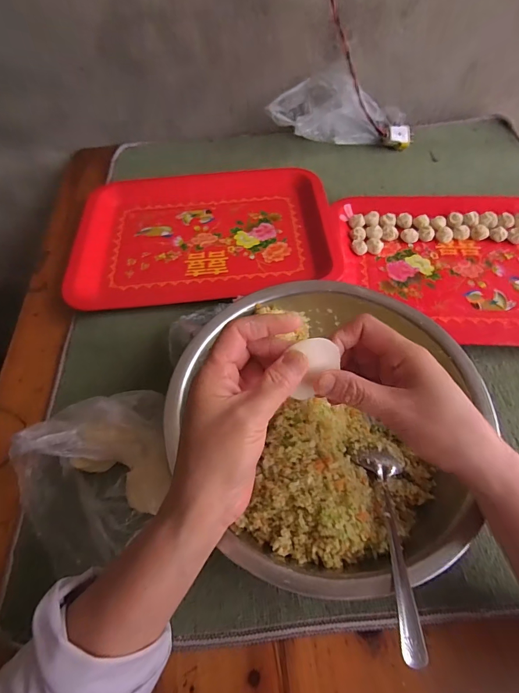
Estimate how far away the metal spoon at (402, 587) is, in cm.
27.5
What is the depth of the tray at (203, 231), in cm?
55.4
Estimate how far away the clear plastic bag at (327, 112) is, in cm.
65.1
